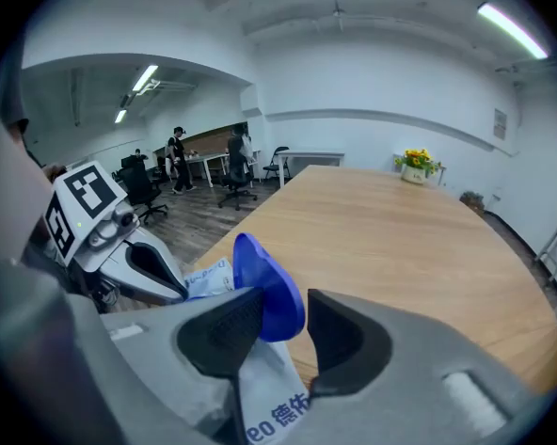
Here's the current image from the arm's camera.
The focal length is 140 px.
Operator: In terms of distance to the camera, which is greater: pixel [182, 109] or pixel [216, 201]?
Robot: pixel [182, 109]
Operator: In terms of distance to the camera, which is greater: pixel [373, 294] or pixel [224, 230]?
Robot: pixel [224, 230]
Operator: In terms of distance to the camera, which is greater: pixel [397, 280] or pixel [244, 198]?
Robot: pixel [244, 198]
